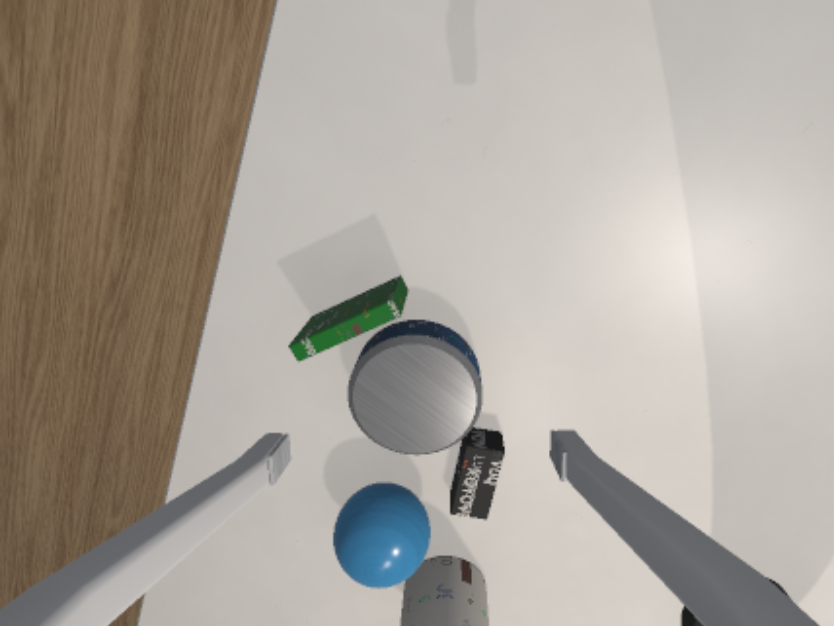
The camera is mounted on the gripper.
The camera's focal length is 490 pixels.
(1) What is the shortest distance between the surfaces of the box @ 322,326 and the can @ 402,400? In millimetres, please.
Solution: about 15 millimetres
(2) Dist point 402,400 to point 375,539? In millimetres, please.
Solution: about 90 millimetres
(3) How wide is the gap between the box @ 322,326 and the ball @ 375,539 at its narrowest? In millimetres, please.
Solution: about 111 millimetres
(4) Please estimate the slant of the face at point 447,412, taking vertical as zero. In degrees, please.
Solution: about 90°
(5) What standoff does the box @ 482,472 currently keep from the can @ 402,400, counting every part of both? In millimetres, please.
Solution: about 9 millimetres
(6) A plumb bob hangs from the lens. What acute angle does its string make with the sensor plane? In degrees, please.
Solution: about 70°
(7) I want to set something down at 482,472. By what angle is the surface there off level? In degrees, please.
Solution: about 0°
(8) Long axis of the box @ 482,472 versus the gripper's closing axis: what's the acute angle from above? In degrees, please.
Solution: about 79°
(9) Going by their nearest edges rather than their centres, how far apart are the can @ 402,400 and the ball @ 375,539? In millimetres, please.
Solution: about 32 millimetres
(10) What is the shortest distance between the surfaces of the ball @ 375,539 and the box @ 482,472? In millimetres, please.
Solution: about 15 millimetres
